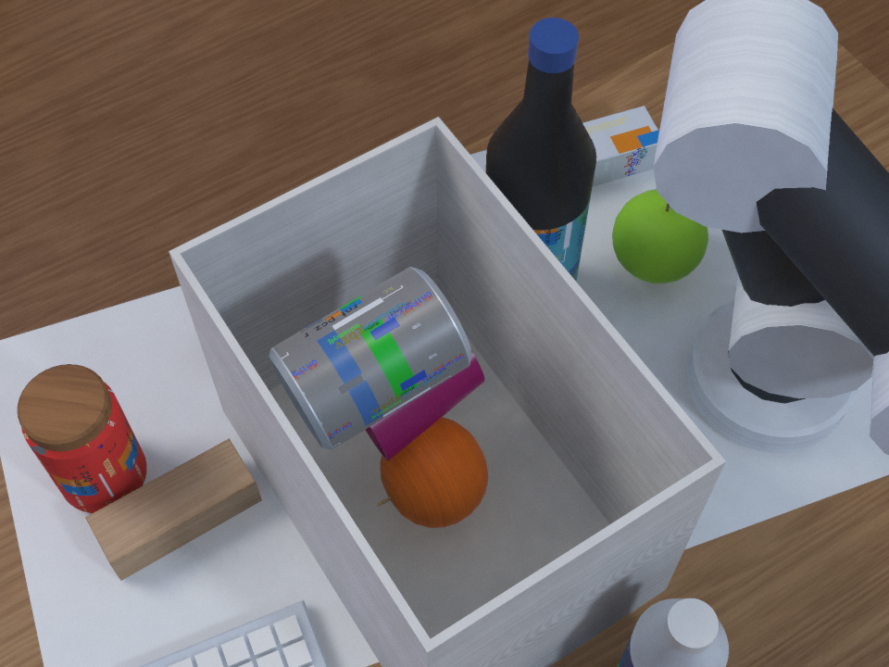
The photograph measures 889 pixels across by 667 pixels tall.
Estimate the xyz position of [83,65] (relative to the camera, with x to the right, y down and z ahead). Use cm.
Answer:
(-58.5, -43.5, 200.1)

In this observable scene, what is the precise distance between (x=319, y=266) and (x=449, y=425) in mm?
145

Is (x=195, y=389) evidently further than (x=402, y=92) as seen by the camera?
No

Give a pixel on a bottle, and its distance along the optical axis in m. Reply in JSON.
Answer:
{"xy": [677, 636], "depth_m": 0.723}

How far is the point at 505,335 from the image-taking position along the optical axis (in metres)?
0.907

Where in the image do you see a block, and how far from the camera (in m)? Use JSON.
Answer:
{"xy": [174, 509], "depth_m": 0.880}

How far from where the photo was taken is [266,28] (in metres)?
2.043

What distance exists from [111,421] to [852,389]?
1.673 feet

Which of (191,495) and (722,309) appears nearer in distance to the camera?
(191,495)

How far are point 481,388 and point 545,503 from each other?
0.352ft

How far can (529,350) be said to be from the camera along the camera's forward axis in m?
0.877

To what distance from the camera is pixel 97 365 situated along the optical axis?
0.980 m

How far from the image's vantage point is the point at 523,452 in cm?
93.8

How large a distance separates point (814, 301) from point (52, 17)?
5.302ft

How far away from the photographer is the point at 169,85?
197.9cm

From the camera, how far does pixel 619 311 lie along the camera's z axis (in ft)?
3.298

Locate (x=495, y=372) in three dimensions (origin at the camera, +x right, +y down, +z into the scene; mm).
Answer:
(40, 31, 970)

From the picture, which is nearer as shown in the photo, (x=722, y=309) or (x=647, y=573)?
(x=647, y=573)

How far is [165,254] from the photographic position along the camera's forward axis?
1.814m
